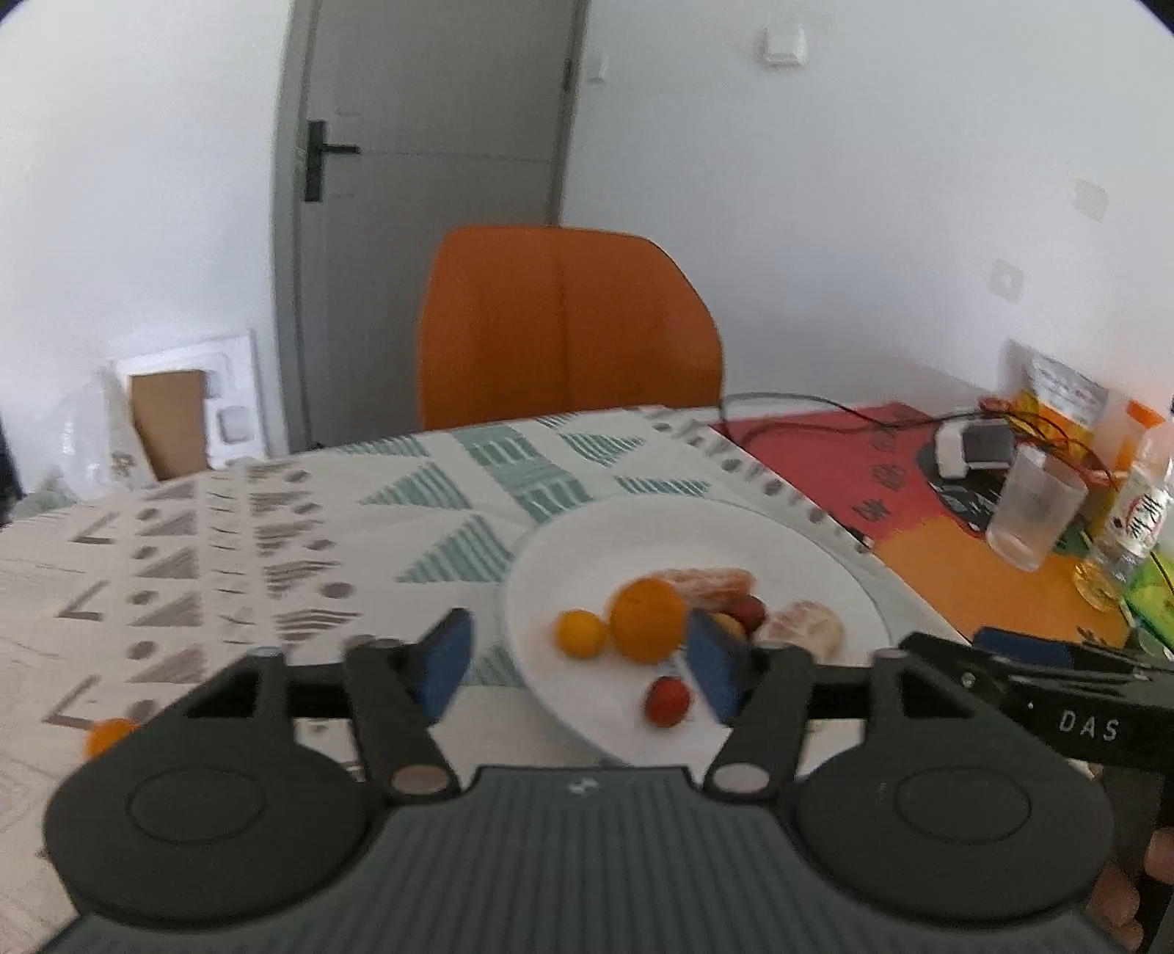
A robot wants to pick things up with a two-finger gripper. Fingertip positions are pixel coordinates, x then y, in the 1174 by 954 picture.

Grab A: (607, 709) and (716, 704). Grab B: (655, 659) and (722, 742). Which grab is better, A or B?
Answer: A

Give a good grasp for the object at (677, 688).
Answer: [[621, 696], [707, 725]]

